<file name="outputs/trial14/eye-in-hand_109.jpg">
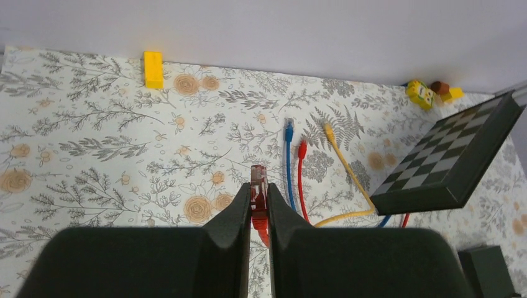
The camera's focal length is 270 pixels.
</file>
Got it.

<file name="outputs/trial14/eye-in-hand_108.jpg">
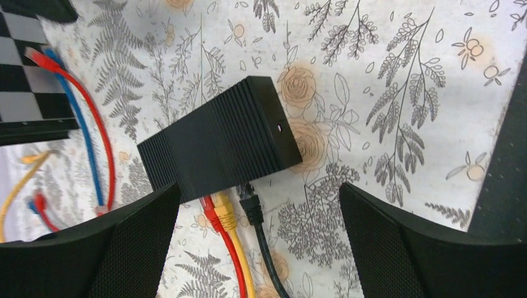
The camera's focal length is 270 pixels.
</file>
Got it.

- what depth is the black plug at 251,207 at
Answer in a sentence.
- The black plug at 251,207 appears at a camera distance of 203 mm.
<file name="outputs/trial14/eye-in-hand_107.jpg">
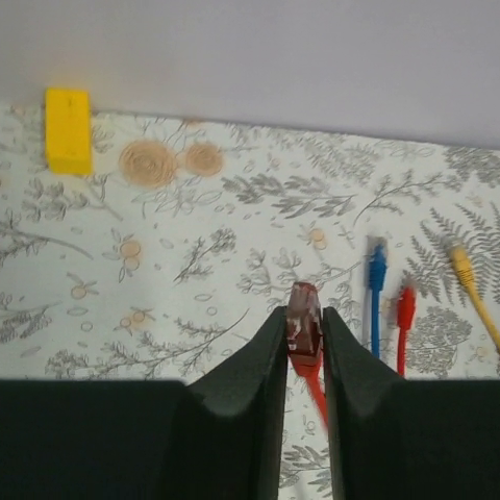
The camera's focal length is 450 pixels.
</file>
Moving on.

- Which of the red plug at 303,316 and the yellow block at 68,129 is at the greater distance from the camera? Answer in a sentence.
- Between the yellow block at 68,129 and the red plug at 303,316, the one that lies farther from the camera is the yellow block.
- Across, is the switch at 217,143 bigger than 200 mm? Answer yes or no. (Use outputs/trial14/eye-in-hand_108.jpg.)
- no
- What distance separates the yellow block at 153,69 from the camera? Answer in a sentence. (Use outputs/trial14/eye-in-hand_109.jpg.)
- The camera sees the yellow block at 153,69 at a depth of 403 mm.
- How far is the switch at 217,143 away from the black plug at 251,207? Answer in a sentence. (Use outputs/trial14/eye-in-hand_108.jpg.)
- The switch at 217,143 and the black plug at 251,207 sit about 54 mm from each other.
